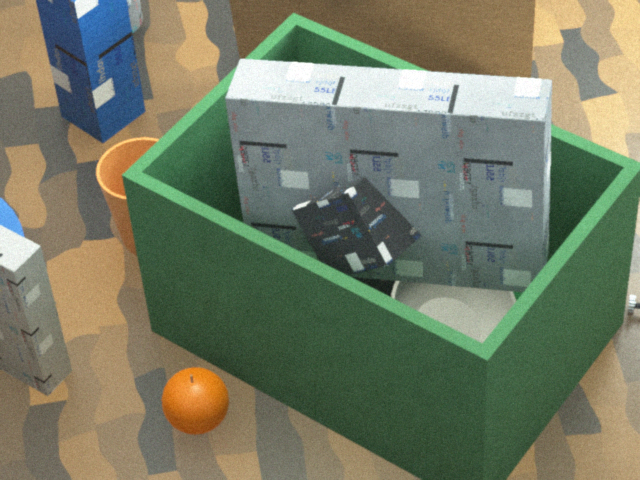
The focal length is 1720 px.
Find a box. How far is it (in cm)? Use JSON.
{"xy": [411, 153], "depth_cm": 141.7}
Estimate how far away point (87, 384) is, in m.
1.646
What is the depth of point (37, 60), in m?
1.963
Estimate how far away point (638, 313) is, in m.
1.672
